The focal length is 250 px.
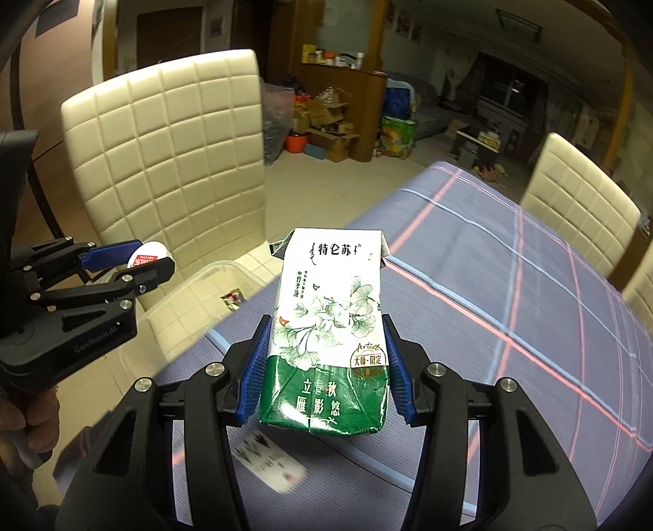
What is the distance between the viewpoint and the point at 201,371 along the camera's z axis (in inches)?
2.84

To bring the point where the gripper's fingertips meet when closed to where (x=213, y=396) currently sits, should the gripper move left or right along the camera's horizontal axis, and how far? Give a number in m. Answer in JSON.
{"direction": "left", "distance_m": 0.035}

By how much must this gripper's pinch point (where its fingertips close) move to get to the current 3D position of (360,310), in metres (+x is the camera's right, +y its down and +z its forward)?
(0.014, -0.015, -0.022)

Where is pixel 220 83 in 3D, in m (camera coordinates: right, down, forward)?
(-0.191, -0.323, 0.344)

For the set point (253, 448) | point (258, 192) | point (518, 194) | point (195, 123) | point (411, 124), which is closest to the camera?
point (253, 448)

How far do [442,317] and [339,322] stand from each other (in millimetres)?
146

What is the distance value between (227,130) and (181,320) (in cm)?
36.2

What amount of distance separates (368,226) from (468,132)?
3.30 meters

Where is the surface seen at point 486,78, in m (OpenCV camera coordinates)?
(3.482, -3.966, 3.499)

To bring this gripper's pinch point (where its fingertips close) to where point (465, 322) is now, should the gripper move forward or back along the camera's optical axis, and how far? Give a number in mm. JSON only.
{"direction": "forward", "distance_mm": 77}

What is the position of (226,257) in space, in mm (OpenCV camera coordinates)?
(-251, -12, 603)

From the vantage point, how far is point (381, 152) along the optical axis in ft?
7.75

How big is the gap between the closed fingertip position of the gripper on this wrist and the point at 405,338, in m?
0.09

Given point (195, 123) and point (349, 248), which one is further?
point (195, 123)

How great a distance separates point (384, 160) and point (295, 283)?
8.162 feet

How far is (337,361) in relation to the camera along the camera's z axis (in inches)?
3.67

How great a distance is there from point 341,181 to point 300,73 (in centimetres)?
127.2

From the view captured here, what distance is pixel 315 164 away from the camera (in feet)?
6.73

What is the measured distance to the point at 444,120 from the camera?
3355 mm

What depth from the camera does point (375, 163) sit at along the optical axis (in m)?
2.21

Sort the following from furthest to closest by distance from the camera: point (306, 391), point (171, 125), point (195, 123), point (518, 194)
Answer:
point (518, 194) > point (195, 123) > point (171, 125) > point (306, 391)

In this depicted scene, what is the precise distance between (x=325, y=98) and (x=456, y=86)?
170.10 inches

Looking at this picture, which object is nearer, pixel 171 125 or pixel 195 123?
pixel 171 125

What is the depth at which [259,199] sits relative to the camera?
1.858 ft

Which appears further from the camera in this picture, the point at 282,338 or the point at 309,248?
the point at 309,248

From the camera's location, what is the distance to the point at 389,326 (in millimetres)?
103

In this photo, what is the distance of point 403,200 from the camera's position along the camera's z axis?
1.112 ft
